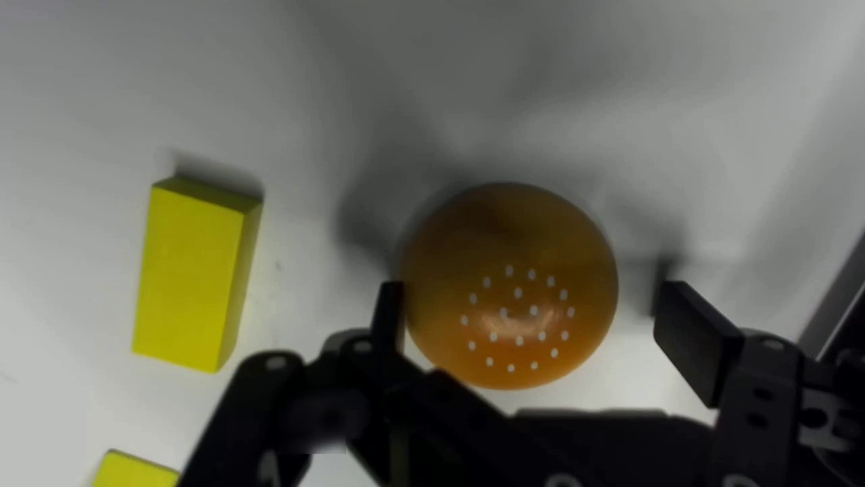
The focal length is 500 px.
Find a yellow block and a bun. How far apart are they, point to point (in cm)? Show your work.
Yellow block: pixel (193, 273), depth ≈ 14.8 cm
Bun: pixel (506, 291), depth ≈ 14.0 cm
Gap in the image plane ≈ 9.2 cm
Depth gap = 14.8 − 14.0 = 0.8 cm
Total distance = √(gap in the image plane² + depth gap²) = √(9.2² + 0.8²) = 9.2 cm
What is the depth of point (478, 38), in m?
0.137
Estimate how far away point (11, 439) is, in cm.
19.2
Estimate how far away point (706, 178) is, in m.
0.149
